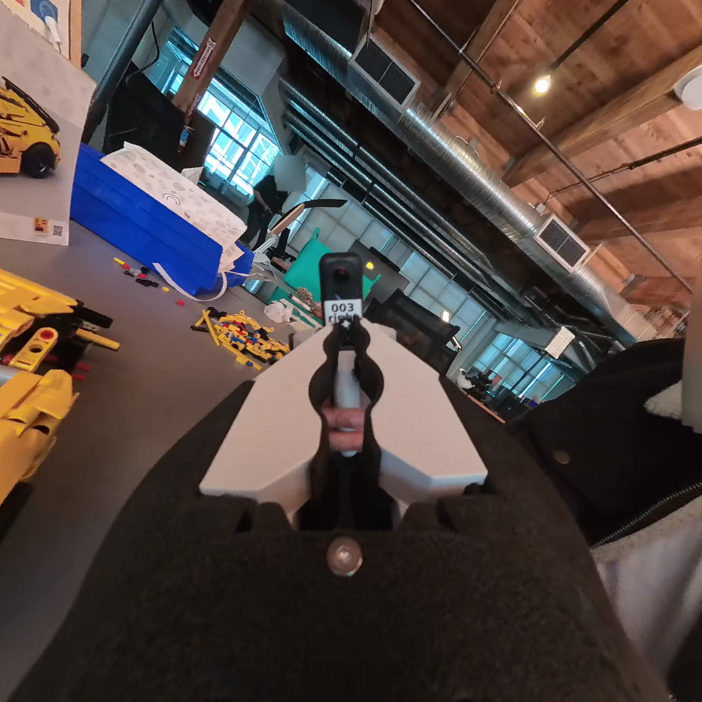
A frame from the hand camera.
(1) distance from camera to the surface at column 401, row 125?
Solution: approx. 3.25 meters
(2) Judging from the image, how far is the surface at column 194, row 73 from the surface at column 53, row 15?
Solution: approx. 4.48 meters
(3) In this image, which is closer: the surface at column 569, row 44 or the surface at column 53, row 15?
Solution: the surface at column 53, row 15
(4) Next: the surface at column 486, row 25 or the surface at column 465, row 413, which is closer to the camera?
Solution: the surface at column 465, row 413
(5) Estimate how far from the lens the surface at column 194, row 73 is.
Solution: approx. 3.42 meters
